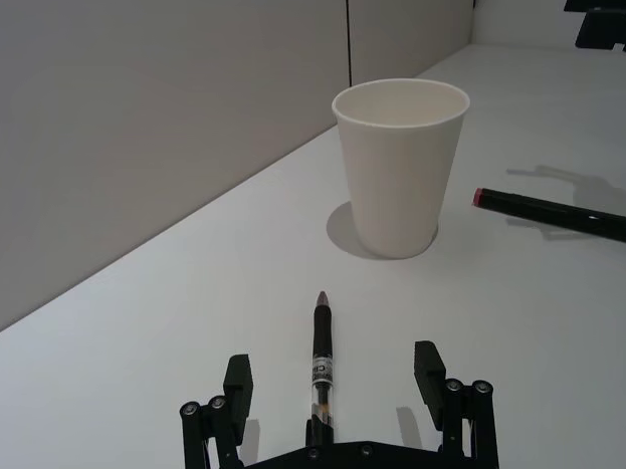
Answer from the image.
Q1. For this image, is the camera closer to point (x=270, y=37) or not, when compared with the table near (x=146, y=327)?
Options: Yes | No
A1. No

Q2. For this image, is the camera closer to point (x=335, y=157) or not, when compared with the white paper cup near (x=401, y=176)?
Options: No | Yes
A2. No

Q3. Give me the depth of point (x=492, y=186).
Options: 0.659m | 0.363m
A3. 0.363m

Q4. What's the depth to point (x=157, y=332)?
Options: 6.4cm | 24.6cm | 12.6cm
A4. 24.6cm

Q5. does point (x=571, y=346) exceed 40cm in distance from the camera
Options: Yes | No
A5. No

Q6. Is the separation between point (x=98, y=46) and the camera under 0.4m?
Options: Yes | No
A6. Yes

